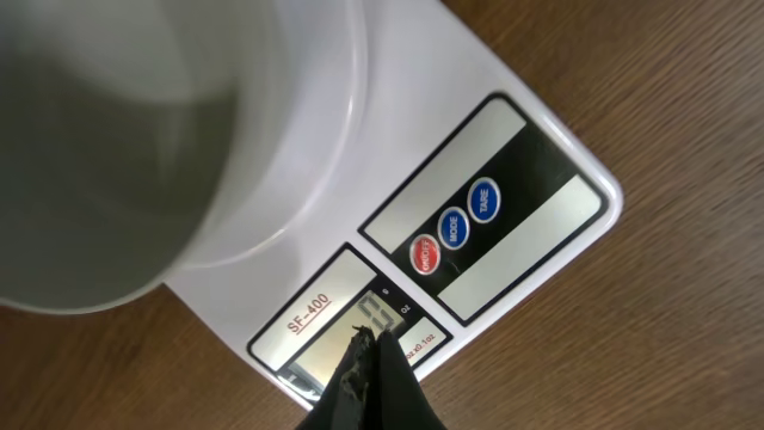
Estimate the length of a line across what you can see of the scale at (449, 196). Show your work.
True size: about 15.1 cm
Edge pixels: (222, 339), (504, 66)
Size in the image = sqrt((504 - 222)^2 + (339 - 66)^2) = 392 px
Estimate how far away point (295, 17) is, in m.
0.112
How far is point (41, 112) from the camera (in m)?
0.131
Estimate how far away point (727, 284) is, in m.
0.140
